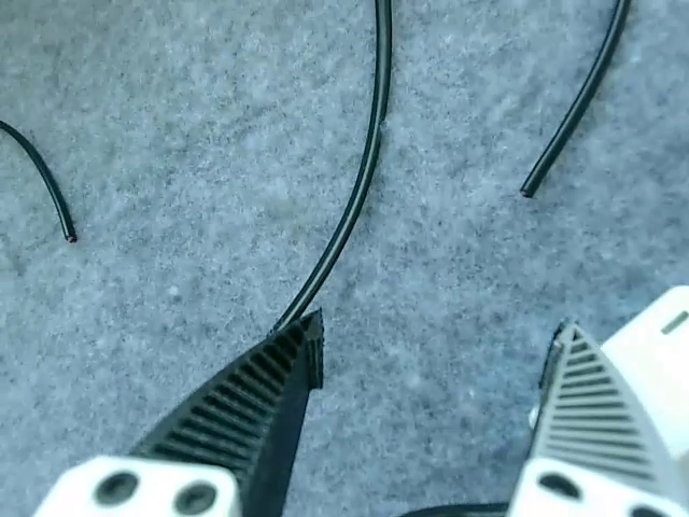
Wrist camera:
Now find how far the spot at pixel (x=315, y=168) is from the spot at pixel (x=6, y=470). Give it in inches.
6.7 inches

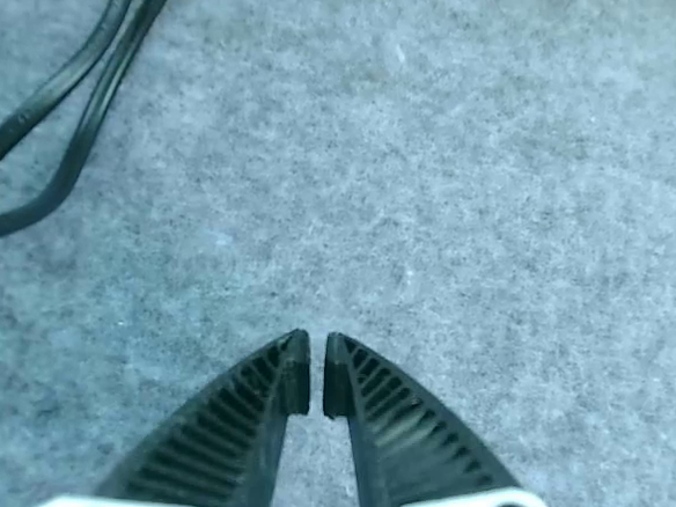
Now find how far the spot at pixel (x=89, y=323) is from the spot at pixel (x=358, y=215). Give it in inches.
3.1 inches

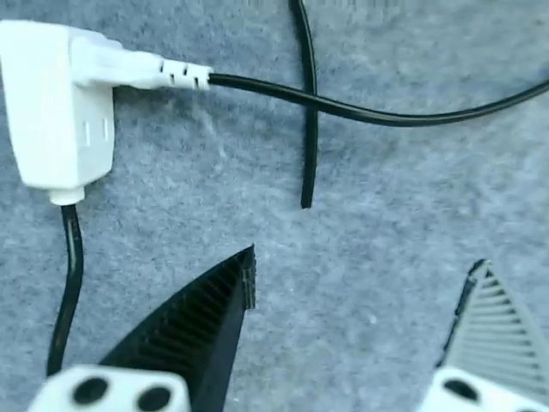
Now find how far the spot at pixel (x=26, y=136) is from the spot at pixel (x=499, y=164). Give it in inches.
6.0 inches

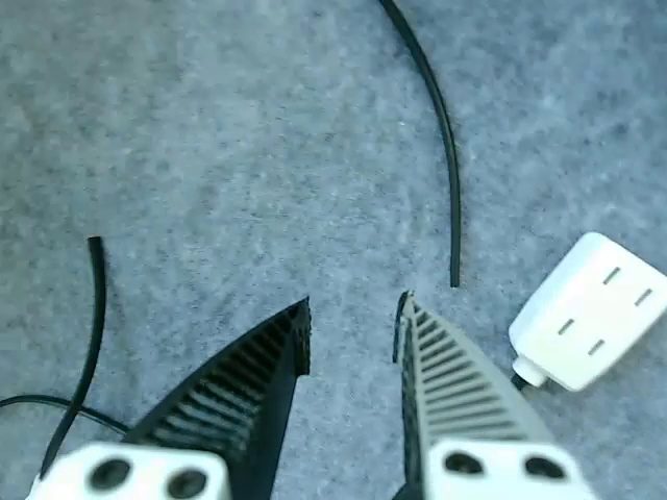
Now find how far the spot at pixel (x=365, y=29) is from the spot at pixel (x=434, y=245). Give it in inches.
3.1 inches

